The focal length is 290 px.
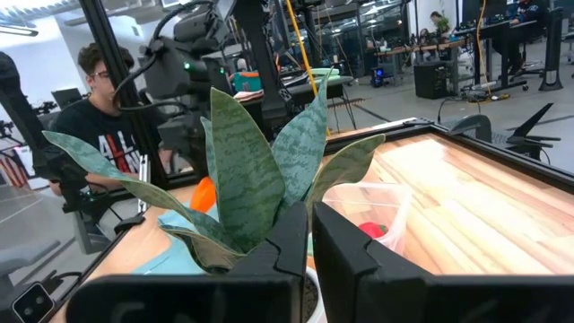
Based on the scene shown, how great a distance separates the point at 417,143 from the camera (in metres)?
0.719

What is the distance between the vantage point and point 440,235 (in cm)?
37.9

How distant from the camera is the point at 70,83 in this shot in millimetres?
3936

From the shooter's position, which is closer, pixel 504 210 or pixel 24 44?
pixel 504 210

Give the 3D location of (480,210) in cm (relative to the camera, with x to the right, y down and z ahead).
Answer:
(27.7, 6.7, 41.0)

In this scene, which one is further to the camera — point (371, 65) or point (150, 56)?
point (371, 65)

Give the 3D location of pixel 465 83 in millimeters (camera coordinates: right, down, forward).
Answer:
(2604, -1138, 4160)

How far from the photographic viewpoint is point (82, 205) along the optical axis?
0.793 meters

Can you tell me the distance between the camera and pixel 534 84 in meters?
3.853

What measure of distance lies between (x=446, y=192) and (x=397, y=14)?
463.8 centimetres

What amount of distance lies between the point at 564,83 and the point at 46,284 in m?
5.093

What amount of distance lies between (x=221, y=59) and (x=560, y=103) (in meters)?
3.955

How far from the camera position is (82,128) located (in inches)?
51.91

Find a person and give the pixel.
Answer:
[95, 107]

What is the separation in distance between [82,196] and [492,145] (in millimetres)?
993

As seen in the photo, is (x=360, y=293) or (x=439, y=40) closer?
(x=360, y=293)

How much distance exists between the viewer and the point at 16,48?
143.52 inches

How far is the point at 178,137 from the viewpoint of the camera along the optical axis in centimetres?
41.4
